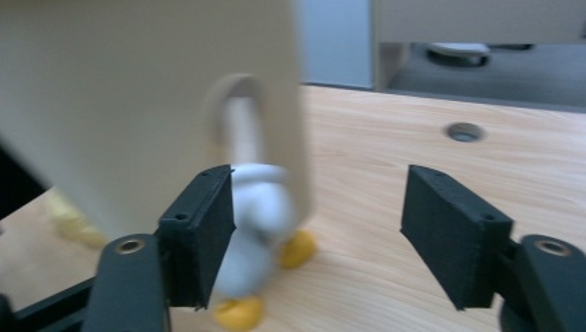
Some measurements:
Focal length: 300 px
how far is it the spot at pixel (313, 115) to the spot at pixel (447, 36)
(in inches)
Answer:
45.1 in.
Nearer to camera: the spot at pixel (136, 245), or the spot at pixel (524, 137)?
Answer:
The spot at pixel (136, 245).
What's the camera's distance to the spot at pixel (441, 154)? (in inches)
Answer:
15.3 in.
